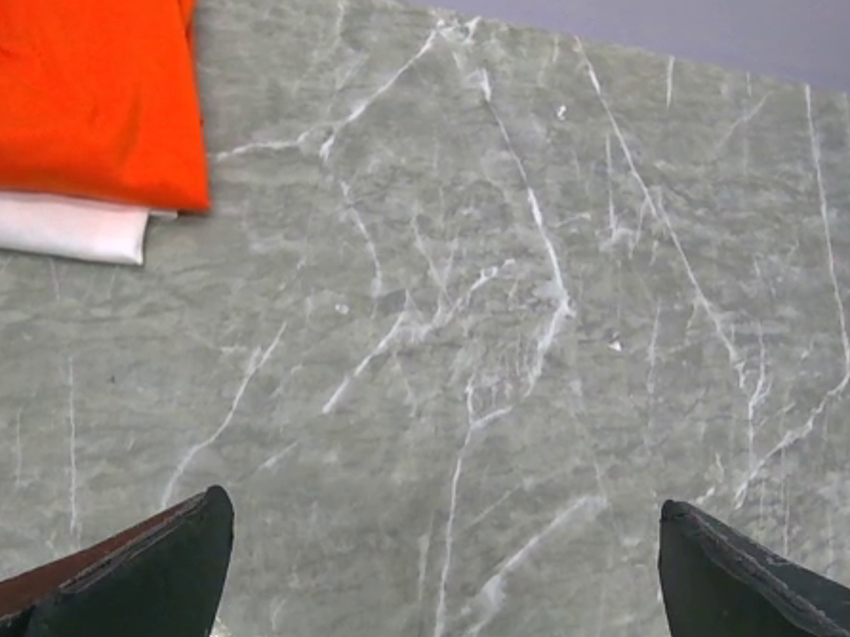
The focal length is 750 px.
If you pull the orange t-shirt at x=20, y=77 toward the centre of the photo, on which side of it are you, left or right? right
If one arm comes in from the left edge of the photo and another from the right, which arm is nearer to the cloth at x=52, y=226, left or right? left
